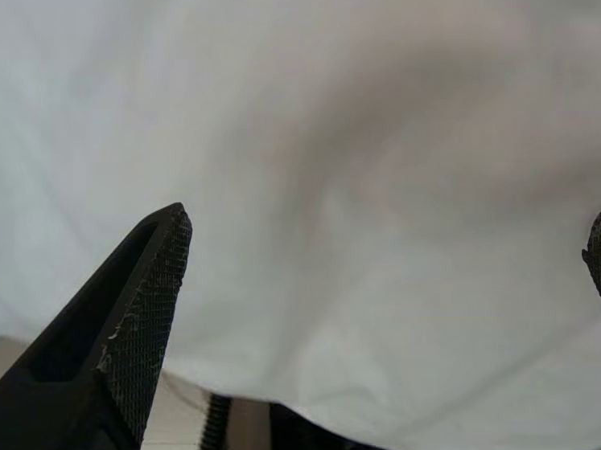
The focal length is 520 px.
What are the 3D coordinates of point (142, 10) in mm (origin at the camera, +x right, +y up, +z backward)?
(-63, 86, -220)

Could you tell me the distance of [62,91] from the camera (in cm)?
24.7

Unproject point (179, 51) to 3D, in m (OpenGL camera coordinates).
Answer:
(-0.047, 0.069, -0.217)

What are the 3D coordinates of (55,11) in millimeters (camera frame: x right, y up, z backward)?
(-103, 91, -238)

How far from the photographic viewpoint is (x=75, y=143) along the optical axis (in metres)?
0.255

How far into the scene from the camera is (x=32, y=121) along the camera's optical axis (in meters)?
0.259

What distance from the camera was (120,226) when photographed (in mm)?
269

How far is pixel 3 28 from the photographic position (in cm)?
24.9

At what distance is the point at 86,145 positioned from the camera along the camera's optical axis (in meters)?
0.253

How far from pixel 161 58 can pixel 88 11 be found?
3.9cm

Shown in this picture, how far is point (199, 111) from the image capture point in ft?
0.731

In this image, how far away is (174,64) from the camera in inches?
8.68

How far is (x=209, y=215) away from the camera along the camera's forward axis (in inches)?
9.50
